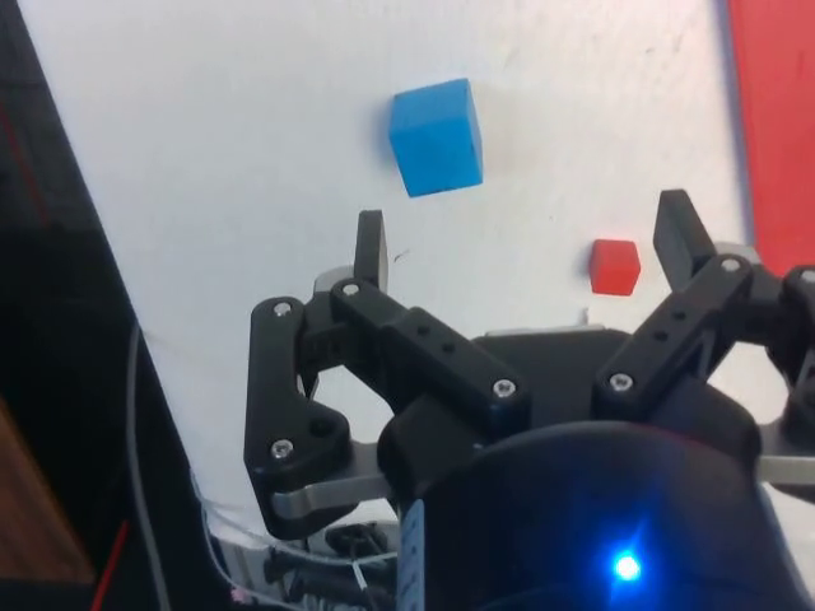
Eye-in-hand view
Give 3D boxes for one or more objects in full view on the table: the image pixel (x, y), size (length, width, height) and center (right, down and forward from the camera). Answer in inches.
1. blue cube: [434, 134]; [2.1, 2.0, 2.1]; [0.8, -4.3, 19.4] in
2. small red cube: [614, 265]; [1.2, 1.0, 1.3]; [5.9, -1.1, 22.2] in

